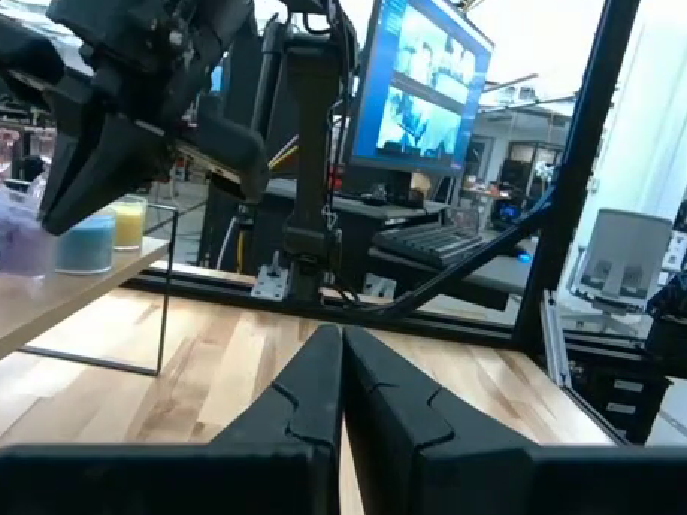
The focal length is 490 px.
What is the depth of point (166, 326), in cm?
58.6
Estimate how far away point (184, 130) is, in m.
0.294
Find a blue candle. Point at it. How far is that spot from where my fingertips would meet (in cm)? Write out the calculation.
Where the fingertips would meet: at (343, 345), depth ≈ 11.0 cm
Blue candle: at (82, 256), depth ≈ 36.0 cm
Ahead = object depth - fingertip depth = 36.0 - 11.0 = 25.0 cm
Right of the fingertips ≈ -17.1 cm
Down from the fingertips ≈ -2.3 cm
Total distance = √(ahead² + right² + down²) = √(25.0² + (-17.1)² + (-2.3)²) = 30.4 cm
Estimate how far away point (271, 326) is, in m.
0.676
